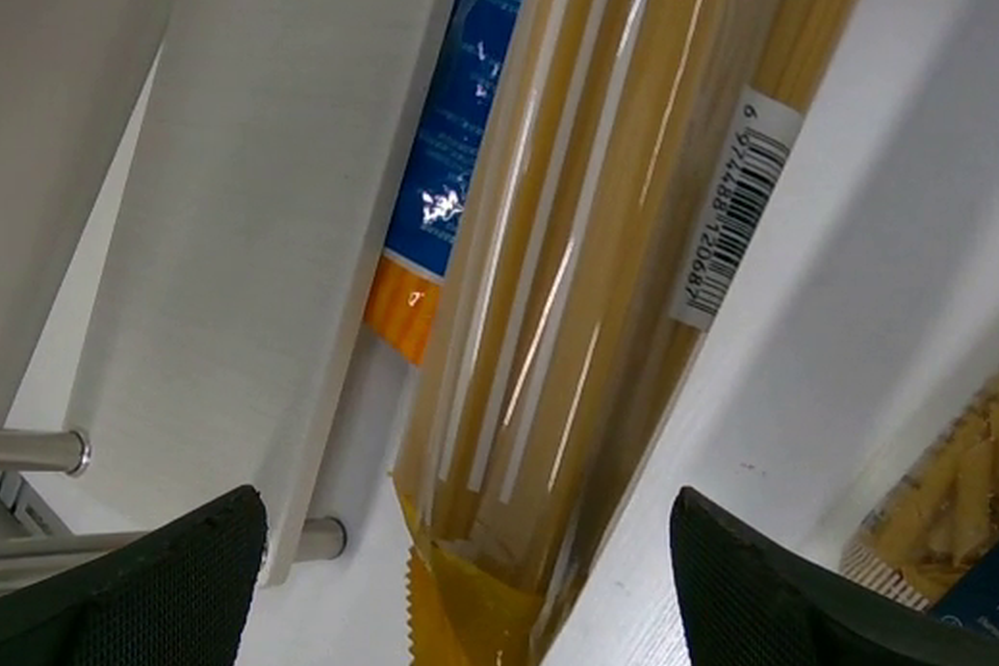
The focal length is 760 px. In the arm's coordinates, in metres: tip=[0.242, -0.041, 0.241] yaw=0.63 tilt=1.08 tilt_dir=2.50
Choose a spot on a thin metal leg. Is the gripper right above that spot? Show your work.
Thin metal leg: pixel (16, 449)
Where the gripper would land: (462, 501)
Gap right in the image ≈ -0.376 m
Gap up in the image ≈ 0.031 m
Image right, in the arm's axes = (cos(yaw), sin(yaw)) = (cos(0.63), sin(0.63)) = (0.808, 0.589)
Image up, in the arm's axes = (-sin(yaw), cos(yaw)) = (-0.589, 0.808)
Move = gap right * image right + gap up * image up = -0.376 * (0.808, 0.589) + 0.031 * (-0.589, 0.808) = (-0.322, -0.196) m
New position = tip + move = (0.242, -0.041) + (-0.322, -0.196) = (-0.080, -0.237) m
Length of the move = sqrt((-0.322)^2 + (-0.196)^2) = 0.377 m
Lined up (within 0.02 m)? 0.377 >= 0.02, so no
